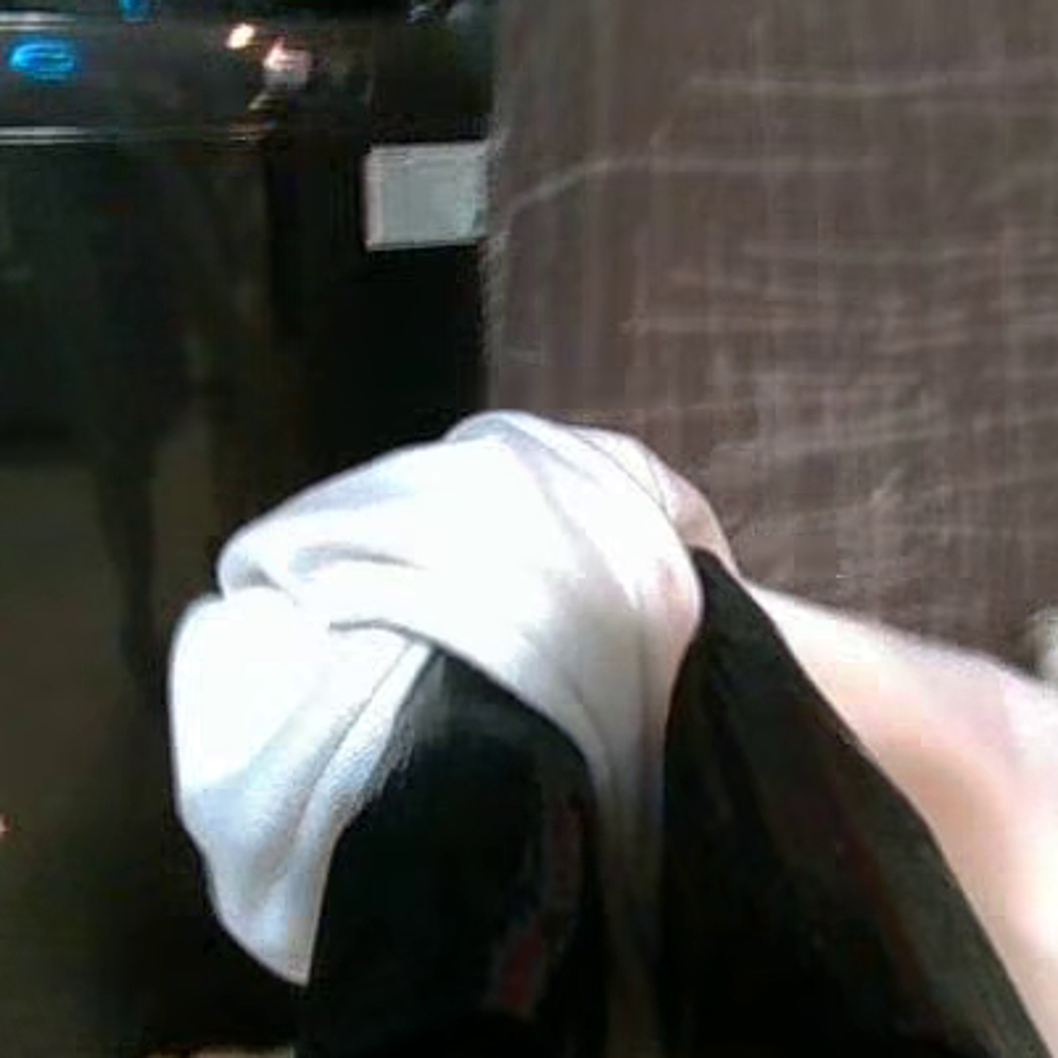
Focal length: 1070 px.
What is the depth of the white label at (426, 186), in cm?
52.4
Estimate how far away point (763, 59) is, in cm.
29.0
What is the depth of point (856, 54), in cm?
29.5
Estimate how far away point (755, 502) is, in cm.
31.5
